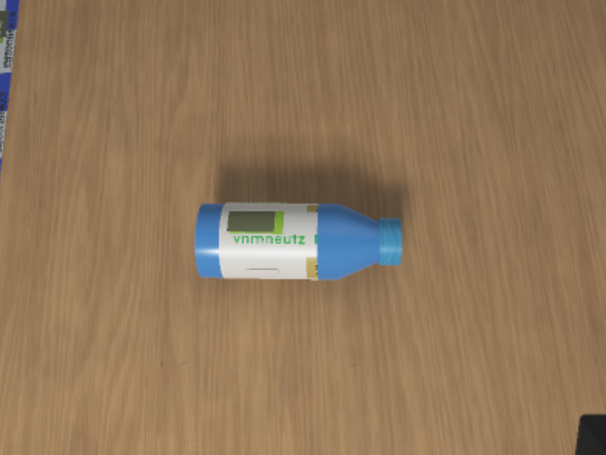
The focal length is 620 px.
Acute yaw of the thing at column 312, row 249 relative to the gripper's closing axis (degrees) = 2 degrees
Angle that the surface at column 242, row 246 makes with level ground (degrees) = 22 degrees
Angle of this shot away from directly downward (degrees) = 16 degrees
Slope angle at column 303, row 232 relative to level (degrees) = 1 degree
